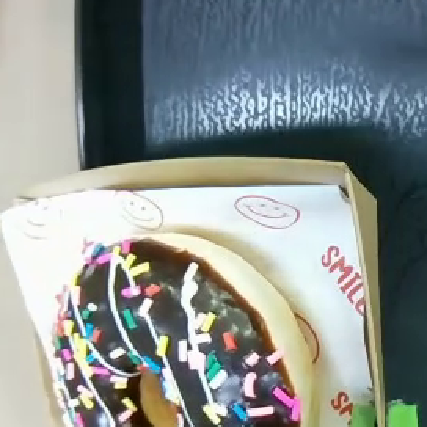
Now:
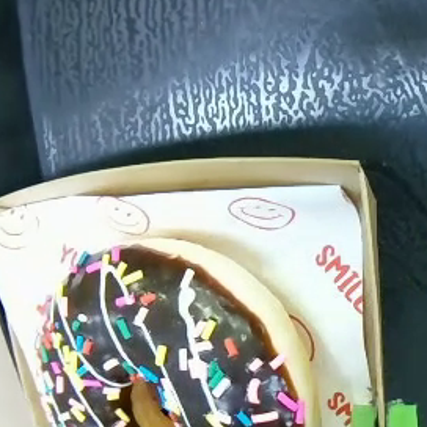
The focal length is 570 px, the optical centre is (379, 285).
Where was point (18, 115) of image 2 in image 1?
[132, 104]
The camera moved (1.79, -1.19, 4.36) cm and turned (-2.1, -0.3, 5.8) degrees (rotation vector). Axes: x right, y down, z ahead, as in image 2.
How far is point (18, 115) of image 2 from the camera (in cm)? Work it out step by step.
Same point in image 1: (132, 104)
Lens distortion: too large to triangulate
Estimated depth ≈ 16.2 cm
